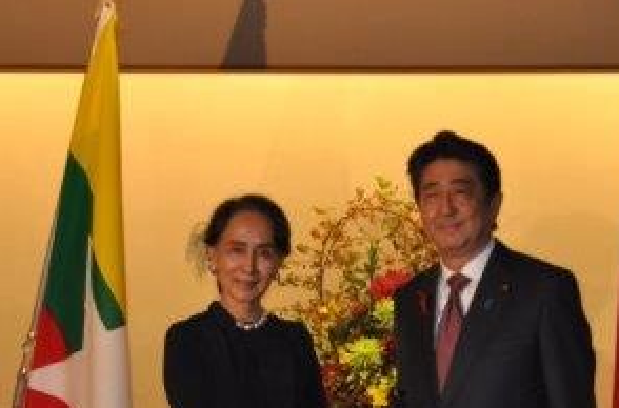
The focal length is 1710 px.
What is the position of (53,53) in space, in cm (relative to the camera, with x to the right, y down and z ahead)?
(-77, -45, 518)

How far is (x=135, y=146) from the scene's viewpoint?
5782mm

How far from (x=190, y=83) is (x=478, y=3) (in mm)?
1168

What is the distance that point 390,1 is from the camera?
5.06m

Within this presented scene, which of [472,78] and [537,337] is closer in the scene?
[537,337]

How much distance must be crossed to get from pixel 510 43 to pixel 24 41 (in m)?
1.46

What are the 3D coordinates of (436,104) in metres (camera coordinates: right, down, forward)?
(0.42, -0.33, 5.67)

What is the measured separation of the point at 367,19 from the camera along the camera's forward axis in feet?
16.6

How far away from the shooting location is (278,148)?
5.70 meters

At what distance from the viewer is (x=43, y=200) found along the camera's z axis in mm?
5833

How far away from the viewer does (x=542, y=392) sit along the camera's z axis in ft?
11.0

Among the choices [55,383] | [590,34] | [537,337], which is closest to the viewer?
[537,337]

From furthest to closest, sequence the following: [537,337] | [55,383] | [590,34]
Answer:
[590,34]
[55,383]
[537,337]

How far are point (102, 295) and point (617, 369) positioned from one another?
49.0 inches

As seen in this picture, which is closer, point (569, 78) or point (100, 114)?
point (100, 114)

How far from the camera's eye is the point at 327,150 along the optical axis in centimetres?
568

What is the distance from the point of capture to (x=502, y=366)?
3332 millimetres

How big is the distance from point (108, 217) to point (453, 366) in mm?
1120

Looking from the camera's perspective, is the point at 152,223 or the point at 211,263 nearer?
the point at 211,263

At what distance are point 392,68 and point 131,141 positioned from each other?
3.70 ft

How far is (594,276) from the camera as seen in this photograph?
221 inches

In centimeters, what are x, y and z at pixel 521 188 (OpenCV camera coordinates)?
(70, -5, 563)

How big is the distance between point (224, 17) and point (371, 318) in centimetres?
99
